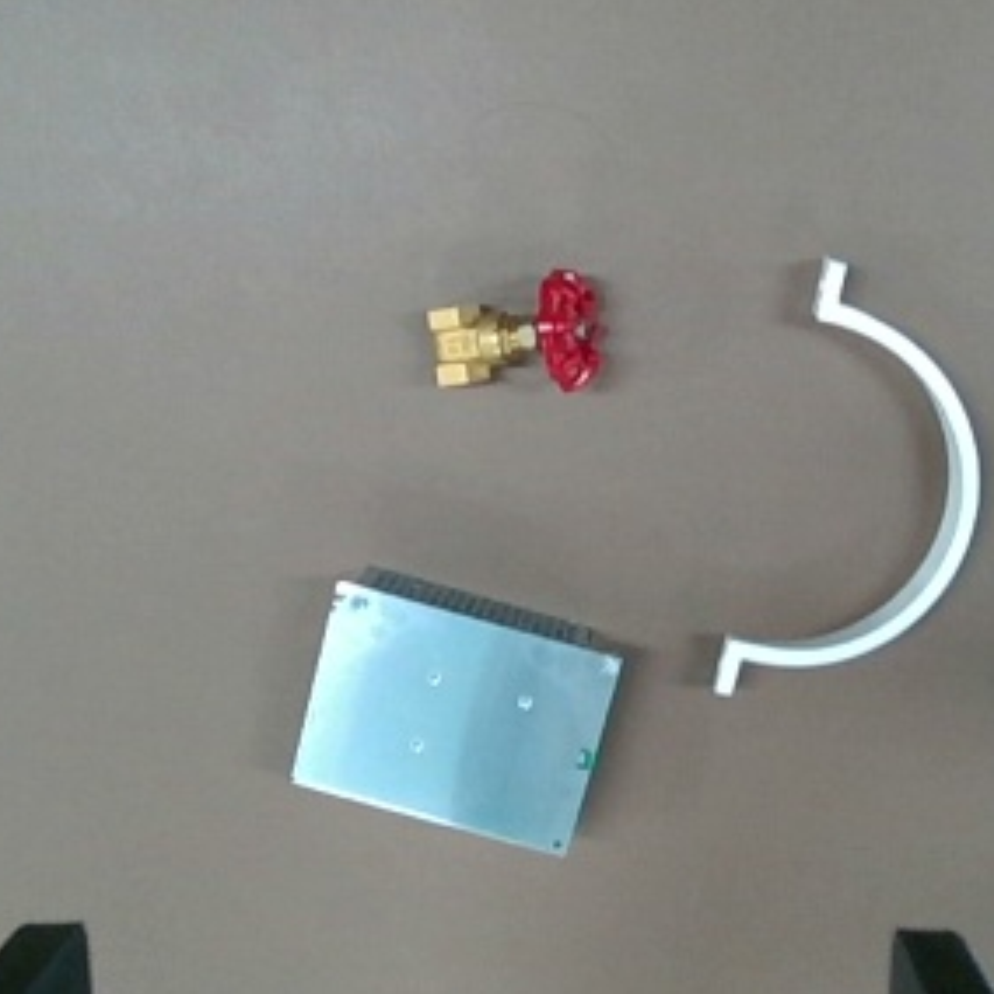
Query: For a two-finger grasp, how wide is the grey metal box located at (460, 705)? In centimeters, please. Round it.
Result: 13 cm.
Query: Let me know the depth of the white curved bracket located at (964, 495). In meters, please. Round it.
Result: 0.59 m.
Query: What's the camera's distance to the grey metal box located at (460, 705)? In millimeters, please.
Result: 605 mm.
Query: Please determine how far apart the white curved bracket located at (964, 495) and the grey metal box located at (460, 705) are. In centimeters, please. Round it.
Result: 24 cm.
